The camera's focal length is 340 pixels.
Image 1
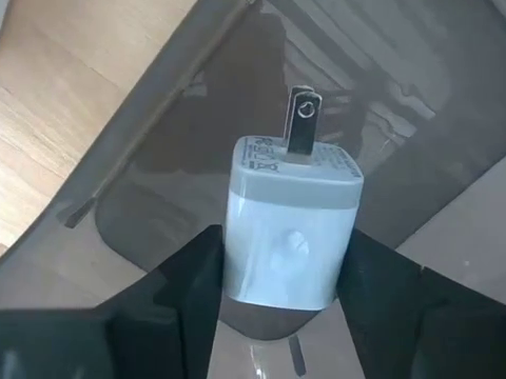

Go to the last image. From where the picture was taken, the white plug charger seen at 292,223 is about nine centimetres away.
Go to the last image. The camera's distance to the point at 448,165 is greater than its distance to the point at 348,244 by six centimetres.
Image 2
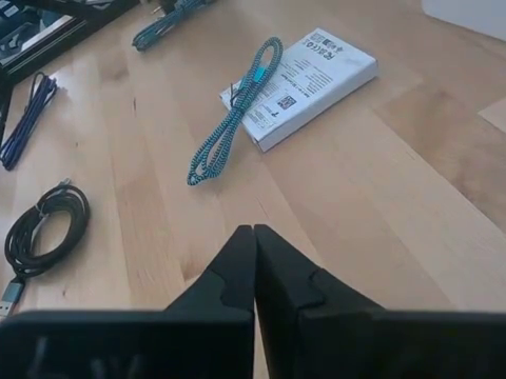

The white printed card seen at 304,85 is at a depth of thirty centimetres.
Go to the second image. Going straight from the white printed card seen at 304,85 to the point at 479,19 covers fourteen centimetres.
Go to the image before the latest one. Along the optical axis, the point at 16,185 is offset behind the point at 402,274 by seven centimetres.
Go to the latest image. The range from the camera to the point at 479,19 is twenty-seven centimetres.
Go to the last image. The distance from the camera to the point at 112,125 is forty centimetres.
